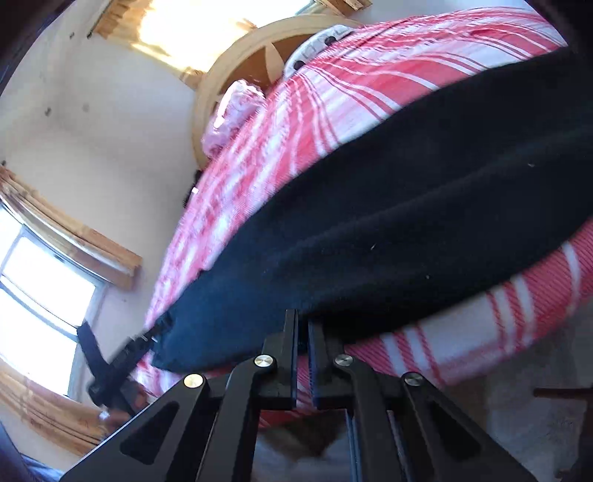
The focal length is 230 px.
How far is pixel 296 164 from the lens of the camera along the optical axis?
0.260 meters

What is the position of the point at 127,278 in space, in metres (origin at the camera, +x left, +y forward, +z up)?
(1.268, 1.336, -0.171)

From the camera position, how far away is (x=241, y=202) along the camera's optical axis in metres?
0.440

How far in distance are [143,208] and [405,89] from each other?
229.0cm

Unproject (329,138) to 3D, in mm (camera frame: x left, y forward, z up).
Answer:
(-33, 223, 126)

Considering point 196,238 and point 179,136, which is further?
point 179,136

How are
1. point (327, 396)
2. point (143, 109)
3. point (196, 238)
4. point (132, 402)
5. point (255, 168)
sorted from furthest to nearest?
point (143, 109), point (196, 238), point (255, 168), point (132, 402), point (327, 396)

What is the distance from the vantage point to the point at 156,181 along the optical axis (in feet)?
6.717

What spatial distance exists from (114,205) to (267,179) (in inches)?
80.77

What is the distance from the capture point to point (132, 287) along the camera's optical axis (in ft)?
4.648

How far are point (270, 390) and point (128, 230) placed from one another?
2.130 m

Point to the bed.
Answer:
(363, 85)

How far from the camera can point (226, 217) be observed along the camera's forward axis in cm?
47.8

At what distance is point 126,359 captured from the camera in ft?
0.710

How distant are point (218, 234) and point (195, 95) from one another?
1.752 meters

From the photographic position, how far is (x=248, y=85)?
1248mm

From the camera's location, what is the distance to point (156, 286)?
79.4 centimetres

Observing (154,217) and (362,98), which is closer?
(362,98)

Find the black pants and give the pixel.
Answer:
(389,230)
